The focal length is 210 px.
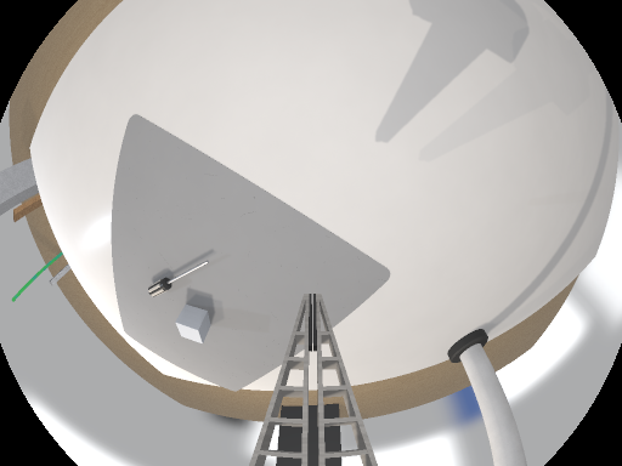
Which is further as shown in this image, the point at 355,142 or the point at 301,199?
the point at 301,199

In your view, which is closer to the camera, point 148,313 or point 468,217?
point 468,217

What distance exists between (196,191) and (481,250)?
310 millimetres

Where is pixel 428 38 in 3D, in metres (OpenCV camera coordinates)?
(0.096, -0.160, 0.093)

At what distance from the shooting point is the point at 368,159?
14.7 cm

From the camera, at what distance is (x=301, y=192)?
0.525 ft

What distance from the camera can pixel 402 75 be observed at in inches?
4.47

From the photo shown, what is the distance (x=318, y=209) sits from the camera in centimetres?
16.6

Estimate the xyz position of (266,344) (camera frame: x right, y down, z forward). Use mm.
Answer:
(-63, 158, 257)

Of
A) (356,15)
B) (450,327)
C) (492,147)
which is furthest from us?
(450,327)

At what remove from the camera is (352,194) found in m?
0.160

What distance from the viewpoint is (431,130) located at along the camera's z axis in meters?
0.132

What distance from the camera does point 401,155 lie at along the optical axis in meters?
0.144

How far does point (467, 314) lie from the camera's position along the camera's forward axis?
9.34 inches

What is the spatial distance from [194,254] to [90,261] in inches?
10.71

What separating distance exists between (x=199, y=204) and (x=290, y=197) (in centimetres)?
8.4

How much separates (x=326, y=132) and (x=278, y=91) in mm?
48
